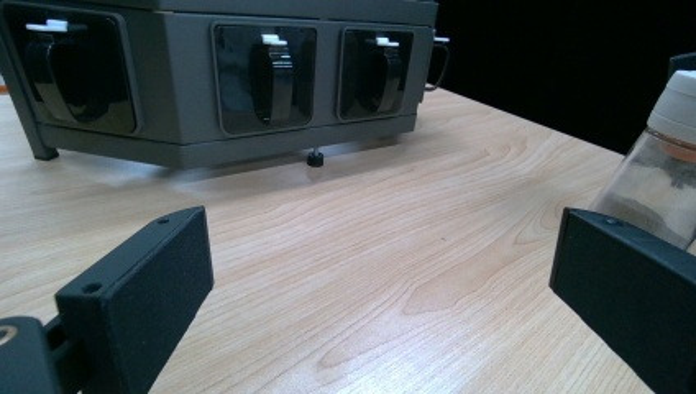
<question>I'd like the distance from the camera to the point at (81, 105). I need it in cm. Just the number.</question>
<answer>25.5</answer>
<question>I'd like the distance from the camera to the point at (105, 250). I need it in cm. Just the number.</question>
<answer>21.7</answer>
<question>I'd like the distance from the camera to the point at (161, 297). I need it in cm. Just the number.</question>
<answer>7.2</answer>
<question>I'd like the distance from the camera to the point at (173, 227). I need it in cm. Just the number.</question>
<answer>8.0</answer>
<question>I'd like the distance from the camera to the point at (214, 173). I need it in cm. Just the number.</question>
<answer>32.2</answer>
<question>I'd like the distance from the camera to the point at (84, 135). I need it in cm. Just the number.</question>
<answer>28.3</answer>
